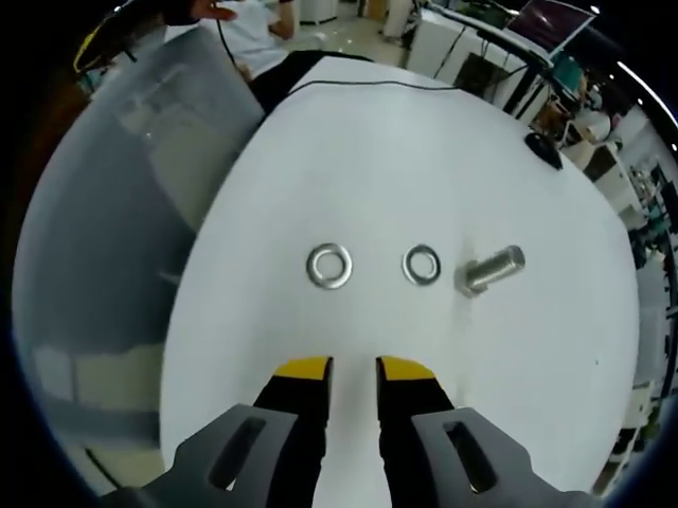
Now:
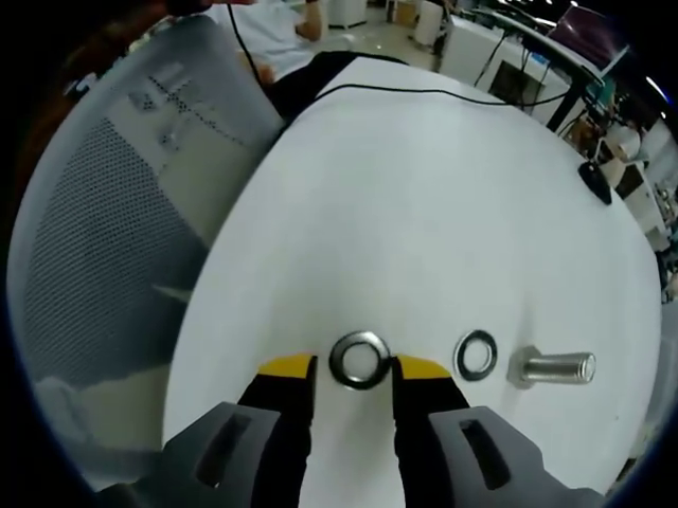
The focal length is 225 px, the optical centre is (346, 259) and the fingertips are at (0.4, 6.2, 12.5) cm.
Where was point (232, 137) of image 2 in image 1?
[219, 128]
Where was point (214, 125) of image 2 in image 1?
[208, 118]
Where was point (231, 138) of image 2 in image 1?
[218, 129]
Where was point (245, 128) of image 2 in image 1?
[230, 120]
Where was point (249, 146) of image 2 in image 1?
[233, 136]
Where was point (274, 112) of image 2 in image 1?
[256, 107]
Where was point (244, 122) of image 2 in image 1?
[231, 115]
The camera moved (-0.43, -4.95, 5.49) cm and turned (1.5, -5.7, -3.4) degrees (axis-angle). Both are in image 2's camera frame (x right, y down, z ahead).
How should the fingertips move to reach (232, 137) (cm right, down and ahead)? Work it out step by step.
Same point in image 1: (219, 128)
Lens distortion: too large to triangulate
Depth by eye ≈ 16.5 cm
Right of the camera ≈ -10.4 cm
Down from the camera ≈ -11.2 cm
Offset = (right, down, depth) − fingertips = (-10.4, -11.2, 16.5) − (0.4, 6.2, 12.5) = (-10.8, -17.4, 4.0) cm
Between the fingers? no
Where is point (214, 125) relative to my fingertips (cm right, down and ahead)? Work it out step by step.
Same point in image 1: (208, 118)
Lens distortion: too large to triangulate
Depth by eye ≈ 14.4 cm
Right of the camera ≈ -11.4 cm
Down from the camera ≈ -11.5 cm
Offset = (right, down, depth) − fingertips = (-11.4, -11.5, 14.4) − (0.4, 6.2, 12.5) = (-11.8, -17.7, 1.9) cm
Between the fingers? no
